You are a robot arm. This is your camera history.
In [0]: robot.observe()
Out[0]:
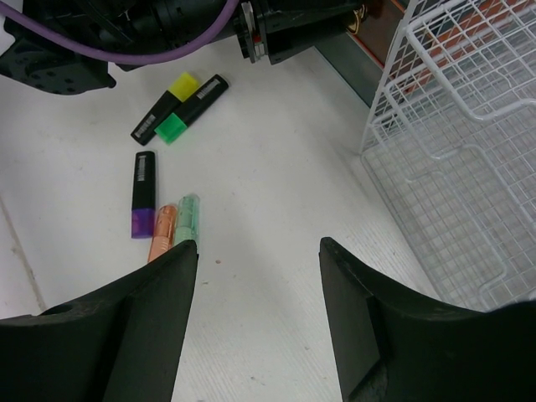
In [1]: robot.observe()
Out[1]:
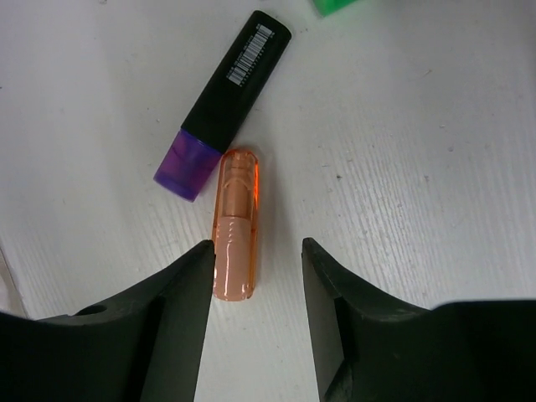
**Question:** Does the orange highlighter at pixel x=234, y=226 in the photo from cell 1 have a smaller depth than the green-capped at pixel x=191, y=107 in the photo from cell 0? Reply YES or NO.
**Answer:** YES

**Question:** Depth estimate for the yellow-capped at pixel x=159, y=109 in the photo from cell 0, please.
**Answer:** 40 cm

